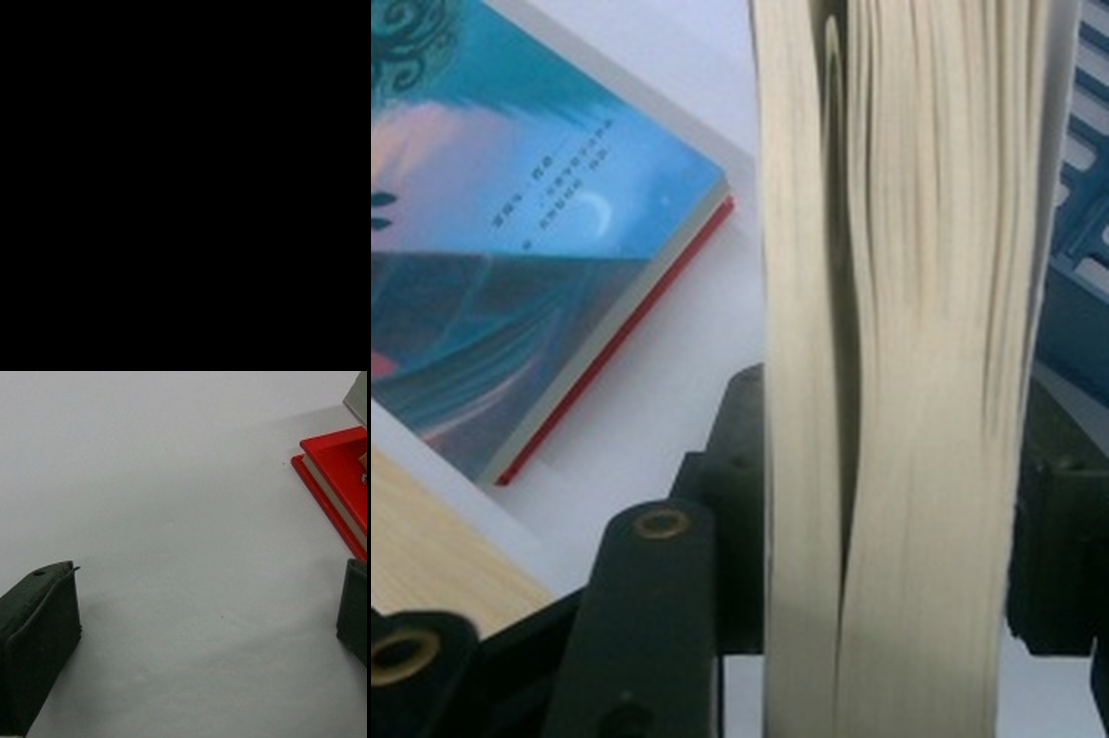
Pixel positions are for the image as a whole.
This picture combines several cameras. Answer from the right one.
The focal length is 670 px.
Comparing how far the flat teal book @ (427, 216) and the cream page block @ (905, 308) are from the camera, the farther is the flat teal book.
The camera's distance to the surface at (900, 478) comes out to 0.066 meters.
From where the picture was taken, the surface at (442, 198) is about 0.308 meters away.
